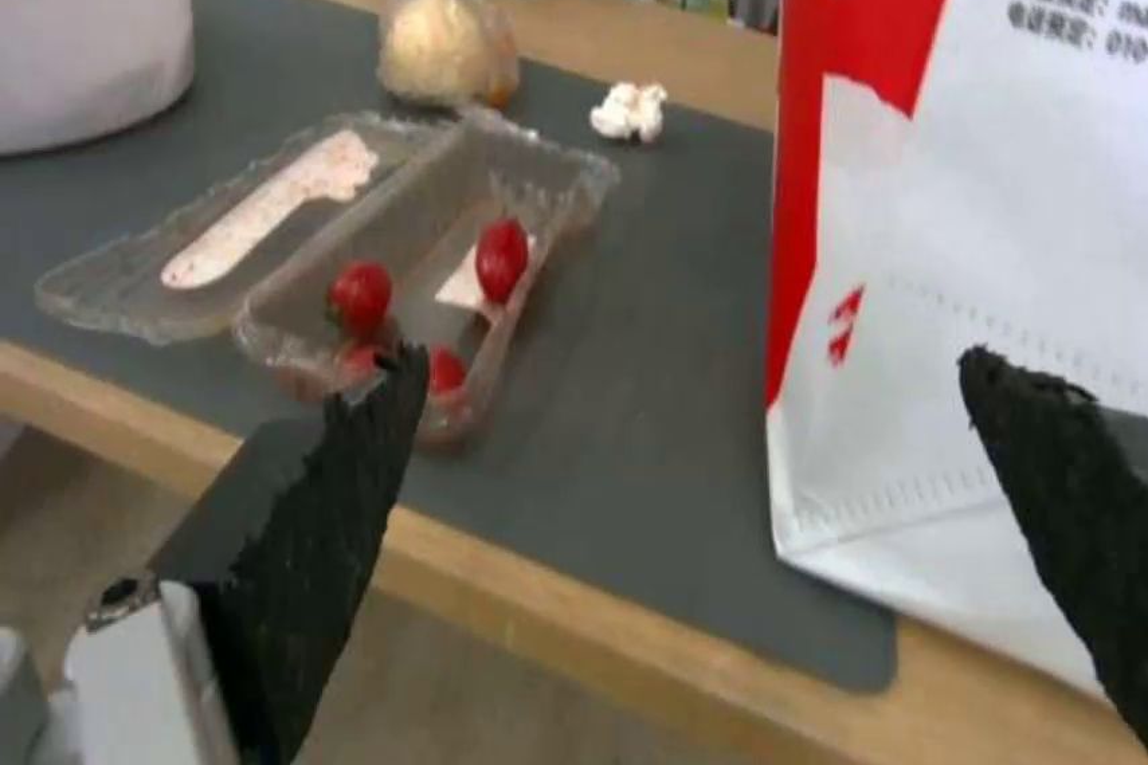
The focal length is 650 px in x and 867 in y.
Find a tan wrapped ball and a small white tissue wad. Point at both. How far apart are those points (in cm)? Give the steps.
Tan wrapped ball: pixel (443, 42), depth: about 45.4 cm
Small white tissue wad: pixel (629, 109), depth: about 48.8 cm
Offset in the image plane: about 13.1 cm
Depth offset = 48.8 - 45.4 = 3.4 cm
Distance = sqrt(offset in the image plane^2 + depth offset^2) = sqrt(13.1^2 + 3.4^2) = 13.5 cm
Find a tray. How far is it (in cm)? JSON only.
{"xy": [403, 250], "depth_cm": 33.5}
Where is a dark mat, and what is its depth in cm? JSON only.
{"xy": [645, 329], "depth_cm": 34.1}
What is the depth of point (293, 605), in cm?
7.9
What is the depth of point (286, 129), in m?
0.415
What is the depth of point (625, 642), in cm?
23.2
